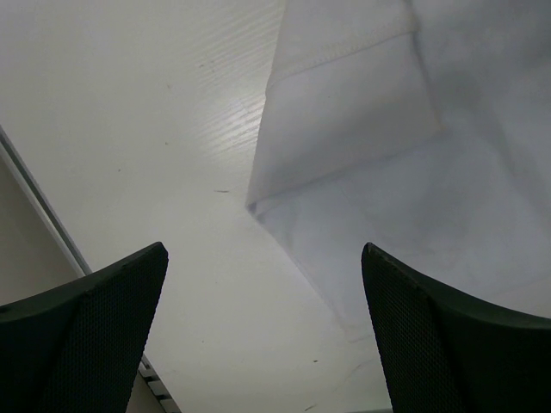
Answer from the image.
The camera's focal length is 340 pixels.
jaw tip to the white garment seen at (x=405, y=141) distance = 133 millimeters
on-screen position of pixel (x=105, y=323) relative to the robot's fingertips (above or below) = below
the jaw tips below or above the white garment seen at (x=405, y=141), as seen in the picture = below
